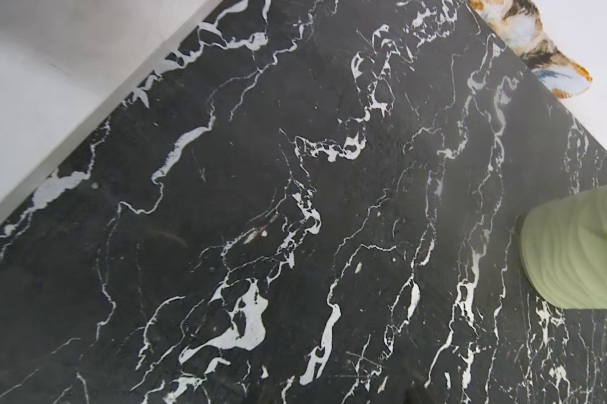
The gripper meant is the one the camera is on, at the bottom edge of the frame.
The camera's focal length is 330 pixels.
the green flower pot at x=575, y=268 L/R of the jaws ... right
forward distance from fingertips along the approach axis to the green flower pot (cm) ... 16.6
